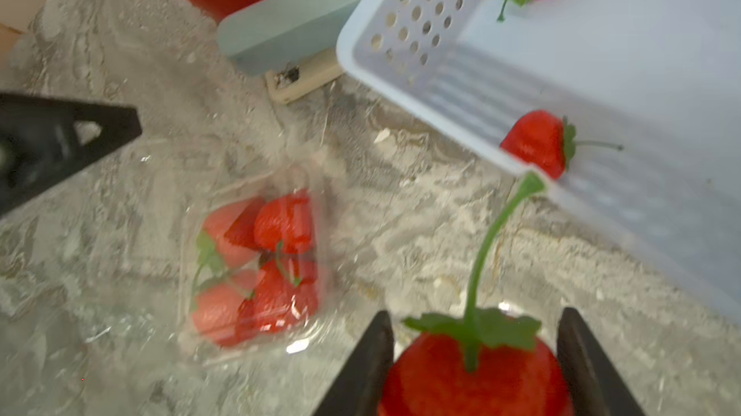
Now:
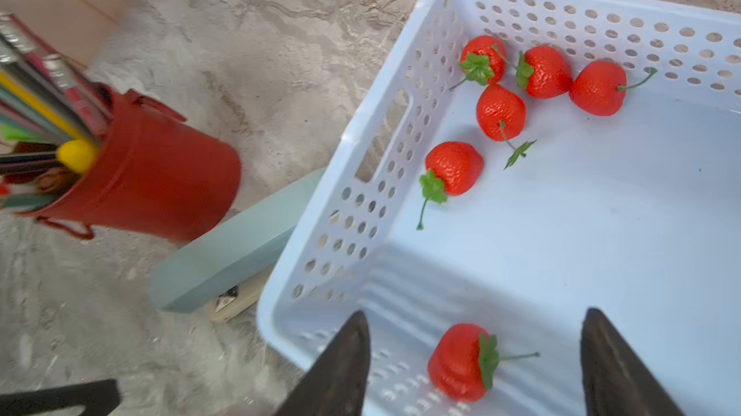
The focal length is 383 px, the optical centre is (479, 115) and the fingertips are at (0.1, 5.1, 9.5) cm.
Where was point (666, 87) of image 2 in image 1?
out of view
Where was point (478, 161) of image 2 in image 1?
out of view
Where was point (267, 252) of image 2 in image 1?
[338, 18]
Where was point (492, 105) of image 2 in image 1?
out of view
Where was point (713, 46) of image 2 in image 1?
out of view
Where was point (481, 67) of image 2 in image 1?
out of view
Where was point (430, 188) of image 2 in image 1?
out of view
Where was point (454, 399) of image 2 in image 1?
[533, 165]
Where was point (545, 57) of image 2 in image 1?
out of view
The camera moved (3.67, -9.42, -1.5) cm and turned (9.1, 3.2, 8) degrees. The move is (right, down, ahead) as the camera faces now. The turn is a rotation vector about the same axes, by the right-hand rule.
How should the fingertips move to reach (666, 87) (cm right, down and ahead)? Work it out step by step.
Same point in image 1: out of view, so can't triangulate
Estimated depth ~ 28.7 cm
Right of the camera = (x - centre x) * depth / focal length = (666 - 479) * 28.7 / 383 = 14.0 cm
Down from the camera = (y - centre y) * depth / focal length = (87 - 115) * 28.7 / 383 = -2.1 cm
From the fingertips = (right, down, depth) - fingertips = (14.0, -2.1, 28.7) - (0.1, 5.1, 9.5) = (13.9, -7.2, 19.2) cm
Between the fingers? no
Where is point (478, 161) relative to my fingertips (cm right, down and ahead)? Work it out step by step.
Same point in image 1: out of view, so can't triangulate
Estimated depth ~ 28.6 cm
Right of the camera ~ 0.0 cm
Down from the camera ~ 3.2 cm
From the fingertips = (right, down, depth) - fingertips = (0.0, 3.2, 28.6) - (0.1, 5.1, 9.5) = (-0.1, -1.9, 19.1) cm
Between the fingers? no
